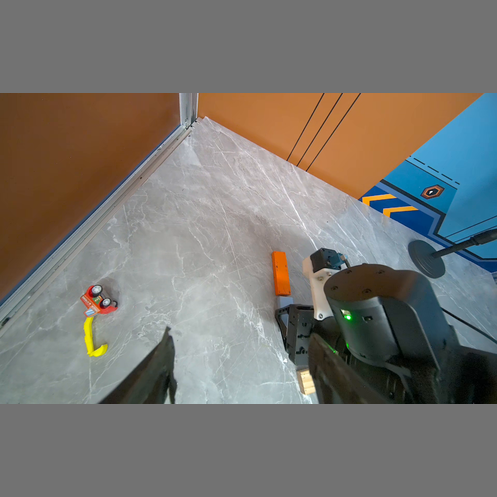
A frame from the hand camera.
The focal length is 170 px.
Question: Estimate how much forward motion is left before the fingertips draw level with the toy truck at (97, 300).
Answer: 5.0 in.

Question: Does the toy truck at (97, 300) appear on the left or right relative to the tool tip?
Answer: Left.

